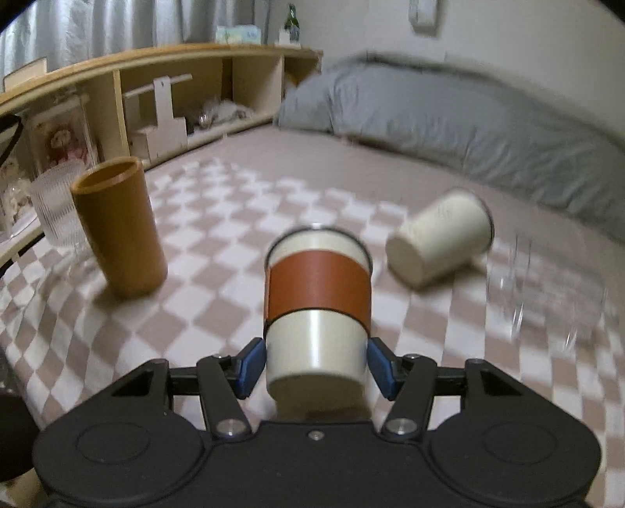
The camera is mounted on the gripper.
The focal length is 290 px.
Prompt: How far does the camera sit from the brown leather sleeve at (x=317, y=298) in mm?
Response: 134

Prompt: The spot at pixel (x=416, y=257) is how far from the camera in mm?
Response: 254

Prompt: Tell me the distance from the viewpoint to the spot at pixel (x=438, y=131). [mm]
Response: 780

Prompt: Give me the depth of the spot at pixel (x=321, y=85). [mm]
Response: 865

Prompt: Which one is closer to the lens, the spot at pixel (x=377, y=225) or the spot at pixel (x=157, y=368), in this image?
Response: spot at pixel (x=157, y=368)

